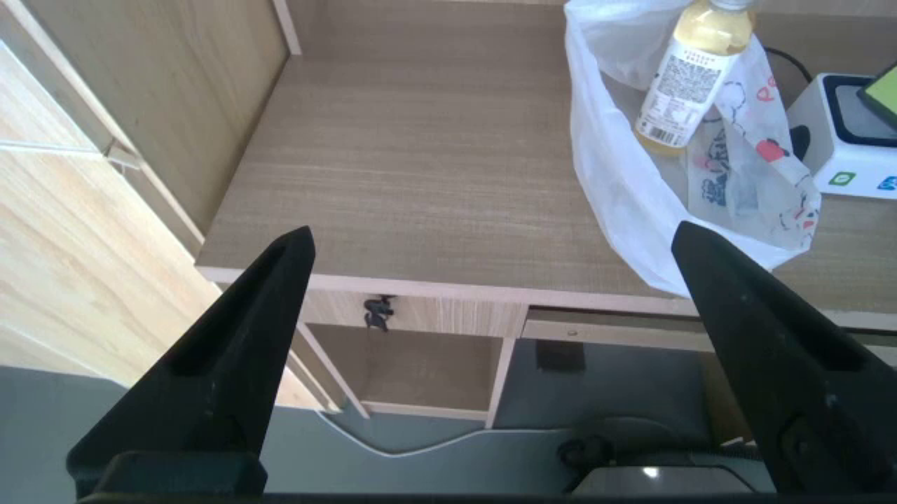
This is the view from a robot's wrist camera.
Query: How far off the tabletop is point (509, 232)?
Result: about 0.0 centimeters
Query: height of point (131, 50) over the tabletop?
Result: about 14.9 centimeters
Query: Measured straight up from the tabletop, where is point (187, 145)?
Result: about 5.4 centimeters
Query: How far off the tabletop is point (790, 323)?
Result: about 27.7 centimeters
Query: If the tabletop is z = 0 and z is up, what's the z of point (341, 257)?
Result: about 0.0 centimeters
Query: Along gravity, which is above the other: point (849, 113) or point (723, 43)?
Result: point (723, 43)
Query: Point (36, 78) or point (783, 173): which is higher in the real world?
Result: point (36, 78)
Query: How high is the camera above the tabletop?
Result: about 36.0 centimeters
